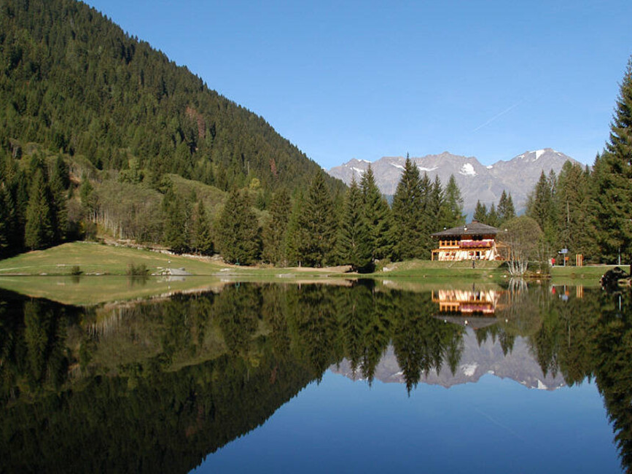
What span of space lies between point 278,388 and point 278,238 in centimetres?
6997

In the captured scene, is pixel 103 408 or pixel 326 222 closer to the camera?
pixel 103 408

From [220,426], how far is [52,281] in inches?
1880

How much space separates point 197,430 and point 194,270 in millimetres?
60465

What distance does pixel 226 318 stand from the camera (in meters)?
20.6

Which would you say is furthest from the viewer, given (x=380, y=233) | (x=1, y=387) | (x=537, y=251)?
(x=380, y=233)

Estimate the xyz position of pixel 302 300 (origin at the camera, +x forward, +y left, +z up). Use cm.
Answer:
(2967, 73, -353)

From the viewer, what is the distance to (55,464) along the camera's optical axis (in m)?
6.19

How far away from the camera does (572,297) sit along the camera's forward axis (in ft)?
95.9

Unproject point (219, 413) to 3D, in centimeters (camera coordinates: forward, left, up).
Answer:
(836, 152, -278)

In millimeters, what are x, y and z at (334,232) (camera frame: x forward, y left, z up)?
(71968, -2594, 537)

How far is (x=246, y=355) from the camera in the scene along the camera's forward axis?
514 inches

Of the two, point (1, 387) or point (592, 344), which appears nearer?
point (1, 387)

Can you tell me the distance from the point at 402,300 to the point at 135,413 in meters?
22.3

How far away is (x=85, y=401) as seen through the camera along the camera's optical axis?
8.76 meters

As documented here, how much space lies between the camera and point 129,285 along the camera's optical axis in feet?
146

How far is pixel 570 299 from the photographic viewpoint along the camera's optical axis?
2777 centimetres

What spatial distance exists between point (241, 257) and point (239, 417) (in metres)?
70.4

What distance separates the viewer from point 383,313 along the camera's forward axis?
2174 cm

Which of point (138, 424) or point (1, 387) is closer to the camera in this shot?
point (138, 424)

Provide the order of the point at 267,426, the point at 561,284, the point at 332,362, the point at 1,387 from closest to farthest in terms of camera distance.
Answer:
the point at 267,426 < the point at 1,387 < the point at 332,362 < the point at 561,284

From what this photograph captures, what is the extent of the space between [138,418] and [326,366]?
5.05 metres

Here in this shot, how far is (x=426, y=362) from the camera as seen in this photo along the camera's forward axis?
12.0 metres
